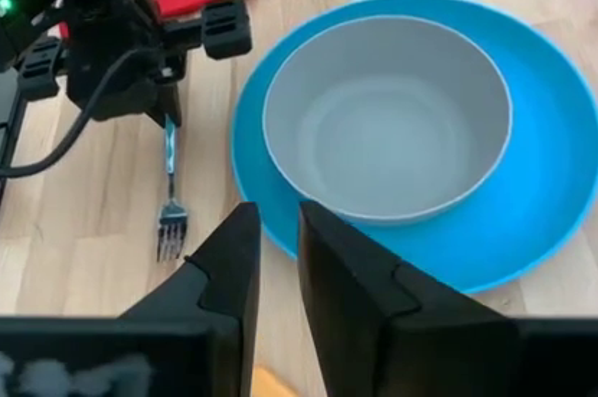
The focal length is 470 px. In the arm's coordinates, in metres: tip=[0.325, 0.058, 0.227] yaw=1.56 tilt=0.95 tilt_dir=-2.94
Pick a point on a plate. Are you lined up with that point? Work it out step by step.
Plate: at (486, 240)
Spot straight below the gripper: (353, 354)
Offset right in the picture ≈ 0.093 m
Offset up in the picture ≈ 0.062 m
Picture right, in the arm's axes = (cos(yaw), sin(yaw)) = (cos(1.56), sin(1.56)) = (0.011, 1.000)
Picture up, in the arm's axes = (-sin(yaw), cos(yaw)) = (-1.000, 0.011)
Move = offset right × picture right + offset up × picture up = 0.093 × (0.011, 1.000) + 0.062 × (-1.000, 0.011) = (-0.061, 0.094) m
New position = tip + move = (0.325, 0.058) + (-0.061, 0.094) = (0.264, 0.152) m
Distance to move = √((-0.061)² + 0.094²) = 0.112 m
Lined up (within 0.02 m)? 0.112 ≥ 0.02, so no
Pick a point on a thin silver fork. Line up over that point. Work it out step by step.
Thin silver fork: at (173, 217)
Spot straight below the gripper: (353, 354)
Offset right in the picture ≈ -0.127 m
Offset up in the picture ≈ 0.105 m
Picture right, in the arm's axes = (cos(yaw), sin(yaw)) = (cos(1.56), sin(1.56)) = (0.011, 1.000)
Picture up, in the arm's axes = (-sin(yaw), cos(yaw)) = (-1.000, 0.011)
Move = offset right × picture right + offset up × picture up = -0.127 × (0.011, 1.000) + 0.105 × (-1.000, 0.011) = (-0.106, -0.126) m
New position = tip + move = (0.325, 0.058) + (-0.106, -0.126) = (0.219, -0.068) m
Distance to move = √((-0.106)² + (-0.126)²) = 0.165 m
Lined up already (within 0.02 m)? 0.165 ≥ 0.02, so no
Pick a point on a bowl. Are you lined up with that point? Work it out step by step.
Bowl: at (388, 104)
Spot straight below the gripper: (353, 354)
Offset right in the picture ≈ 0.052 m
Offset up in the picture ≈ 0.181 m
Picture right, in the arm's axes = (cos(yaw), sin(yaw)) = (cos(1.56), sin(1.56)) = (0.011, 1.000)
Picture up, in the arm's axes = (-sin(yaw), cos(yaw)) = (-1.000, 0.011)
Move = offset right × picture right + offset up × picture up = 0.052 × (0.011, 1.000) + 0.181 × (-1.000, 0.011) = (-0.180, 0.054) m
New position = tip + move = (0.325, 0.058) + (-0.180, 0.054) = (0.145, 0.112) m
Distance to move = √((-0.180)² + 0.054²) = 0.188 m
Lined up (within 0.02 m)? 0.188 ≥ 0.02, so no
